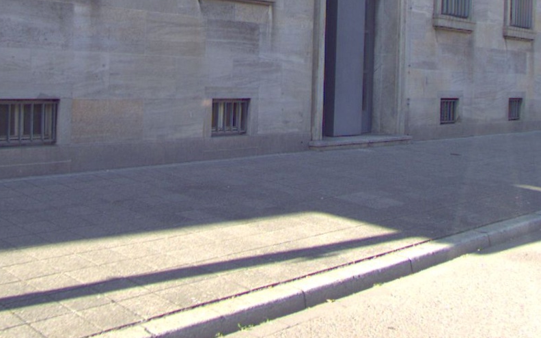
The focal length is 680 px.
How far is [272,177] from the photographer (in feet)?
27.9

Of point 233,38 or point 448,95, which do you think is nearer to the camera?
point 233,38

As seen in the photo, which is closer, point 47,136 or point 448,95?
point 47,136

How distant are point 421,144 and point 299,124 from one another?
2.89 metres

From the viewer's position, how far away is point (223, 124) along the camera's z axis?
33.1 ft

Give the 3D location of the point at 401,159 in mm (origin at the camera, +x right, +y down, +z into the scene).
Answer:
(1950, -171, 10899)

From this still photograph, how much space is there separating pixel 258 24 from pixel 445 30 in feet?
18.7

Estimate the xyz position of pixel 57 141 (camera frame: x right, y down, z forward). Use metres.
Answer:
(-2.51, -0.28, 7.75)

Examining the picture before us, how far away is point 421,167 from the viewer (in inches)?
407

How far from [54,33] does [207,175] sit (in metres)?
2.46

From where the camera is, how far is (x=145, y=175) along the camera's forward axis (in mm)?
8006

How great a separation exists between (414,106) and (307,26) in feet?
11.9

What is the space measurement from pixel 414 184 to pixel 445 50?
639cm

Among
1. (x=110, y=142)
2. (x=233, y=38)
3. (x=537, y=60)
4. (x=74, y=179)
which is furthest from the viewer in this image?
(x=537, y=60)

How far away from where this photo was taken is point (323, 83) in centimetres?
1140

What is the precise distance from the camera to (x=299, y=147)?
1114 centimetres

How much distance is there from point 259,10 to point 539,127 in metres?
10.7

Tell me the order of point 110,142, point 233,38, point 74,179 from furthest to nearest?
point 233,38 → point 110,142 → point 74,179

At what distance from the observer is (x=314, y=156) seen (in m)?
10.5

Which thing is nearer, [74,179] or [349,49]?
[74,179]

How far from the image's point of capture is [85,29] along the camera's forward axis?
307 inches

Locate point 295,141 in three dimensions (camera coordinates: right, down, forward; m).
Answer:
(0.37, -0.44, 11.05)

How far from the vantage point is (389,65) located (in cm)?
1337
